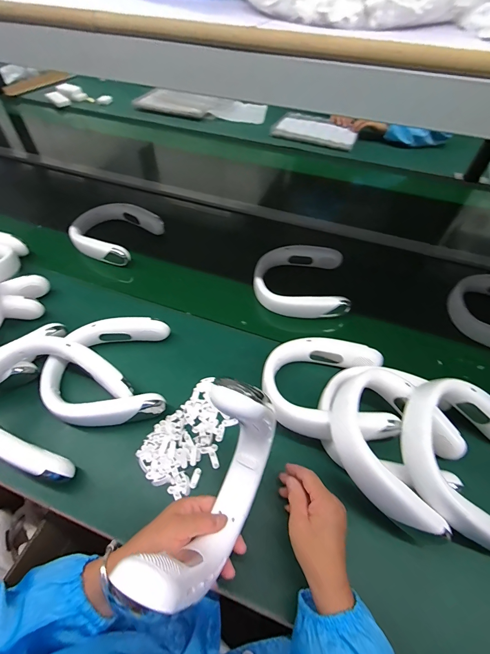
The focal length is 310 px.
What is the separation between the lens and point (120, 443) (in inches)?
19.61

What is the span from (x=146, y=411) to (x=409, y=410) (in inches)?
15.97

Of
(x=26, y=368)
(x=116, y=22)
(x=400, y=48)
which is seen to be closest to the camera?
(x=400, y=48)

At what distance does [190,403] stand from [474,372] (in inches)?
21.82

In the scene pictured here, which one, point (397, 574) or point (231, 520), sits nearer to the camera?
point (231, 520)

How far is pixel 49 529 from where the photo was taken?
56.9 cm

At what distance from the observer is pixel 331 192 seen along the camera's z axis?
2.02 m

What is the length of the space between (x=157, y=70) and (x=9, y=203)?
108.3 centimetres

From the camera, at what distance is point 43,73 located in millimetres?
1535

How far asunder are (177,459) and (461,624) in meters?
0.55

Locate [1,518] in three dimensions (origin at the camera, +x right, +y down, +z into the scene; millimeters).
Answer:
(-721, 567, 922)

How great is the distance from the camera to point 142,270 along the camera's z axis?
810 mm

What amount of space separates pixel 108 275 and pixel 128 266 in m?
0.06

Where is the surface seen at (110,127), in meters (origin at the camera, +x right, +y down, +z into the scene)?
(-0.641, -0.945, 1.478)

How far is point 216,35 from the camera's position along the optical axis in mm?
299

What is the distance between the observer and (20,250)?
757mm

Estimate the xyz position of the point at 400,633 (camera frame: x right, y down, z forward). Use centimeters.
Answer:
(31.6, 62.3, 63.3)

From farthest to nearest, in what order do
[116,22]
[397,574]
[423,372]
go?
[397,574] → [423,372] → [116,22]

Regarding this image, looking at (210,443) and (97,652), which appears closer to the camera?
(97,652)

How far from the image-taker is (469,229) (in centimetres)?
184.0

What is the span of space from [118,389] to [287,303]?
36.7 cm

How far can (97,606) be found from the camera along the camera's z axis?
0.31 m

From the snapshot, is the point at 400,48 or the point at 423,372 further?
the point at 423,372
